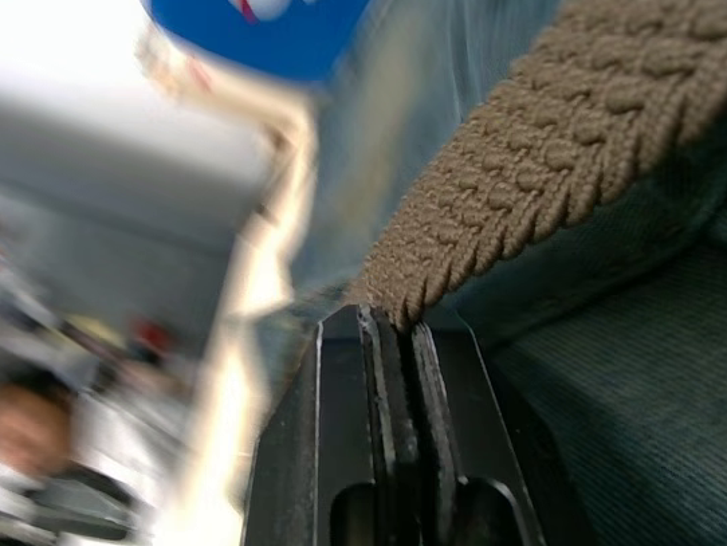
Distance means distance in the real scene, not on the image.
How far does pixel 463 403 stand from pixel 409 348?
1.4cm

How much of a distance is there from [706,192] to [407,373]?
0.054 metres

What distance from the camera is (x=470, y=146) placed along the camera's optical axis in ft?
0.268

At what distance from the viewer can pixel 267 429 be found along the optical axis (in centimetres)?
6.8

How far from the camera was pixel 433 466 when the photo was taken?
0.198ft

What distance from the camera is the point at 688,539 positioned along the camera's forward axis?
2.93 inches

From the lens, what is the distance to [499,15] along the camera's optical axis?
196 millimetres

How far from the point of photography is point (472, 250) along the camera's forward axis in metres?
0.073

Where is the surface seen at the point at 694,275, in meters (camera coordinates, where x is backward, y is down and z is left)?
(-0.086, 0.000, -0.054)

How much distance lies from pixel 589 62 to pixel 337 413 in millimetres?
54

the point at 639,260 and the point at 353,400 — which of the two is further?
the point at 639,260

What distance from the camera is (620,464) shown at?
0.087m

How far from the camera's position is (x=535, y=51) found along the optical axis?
0.249ft

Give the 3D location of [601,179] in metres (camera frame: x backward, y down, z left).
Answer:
(-0.061, -0.011, -0.027)

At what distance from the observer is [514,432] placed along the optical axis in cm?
6.2

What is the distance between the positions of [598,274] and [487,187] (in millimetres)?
37

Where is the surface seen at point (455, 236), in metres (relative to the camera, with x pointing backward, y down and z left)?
(-0.077, -0.005, -0.013)

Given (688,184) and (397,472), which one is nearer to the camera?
(397,472)

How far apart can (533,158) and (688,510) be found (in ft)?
0.182

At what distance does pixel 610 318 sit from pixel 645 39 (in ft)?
0.168
